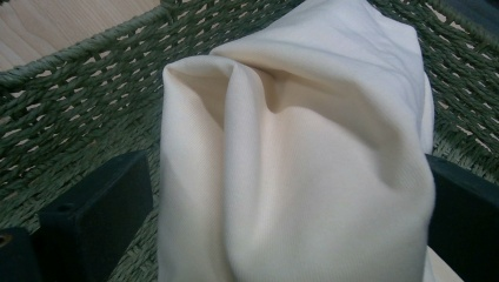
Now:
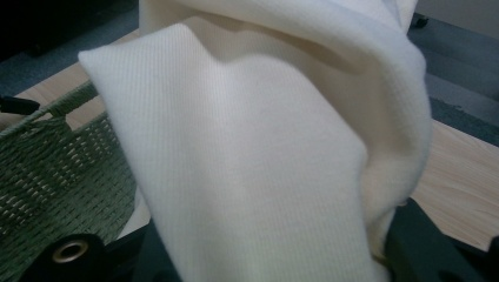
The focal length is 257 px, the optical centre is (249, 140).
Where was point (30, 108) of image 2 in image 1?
out of view
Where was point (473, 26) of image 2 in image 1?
out of view
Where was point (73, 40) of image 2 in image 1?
out of view
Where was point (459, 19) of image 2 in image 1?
out of view
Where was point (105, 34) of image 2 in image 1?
out of view
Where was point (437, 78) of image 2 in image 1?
out of view
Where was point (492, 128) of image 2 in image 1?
out of view
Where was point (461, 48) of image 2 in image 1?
out of view
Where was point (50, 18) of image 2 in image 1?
out of view
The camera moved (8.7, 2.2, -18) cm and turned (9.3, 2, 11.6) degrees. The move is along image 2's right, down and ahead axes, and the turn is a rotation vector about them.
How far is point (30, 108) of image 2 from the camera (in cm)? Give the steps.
In image 1: out of view, so can't triangulate
Estimated depth ≈ 37.0 cm
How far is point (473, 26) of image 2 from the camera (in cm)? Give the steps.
In image 1: out of view, so can't triangulate
Estimated depth ≈ 110.2 cm
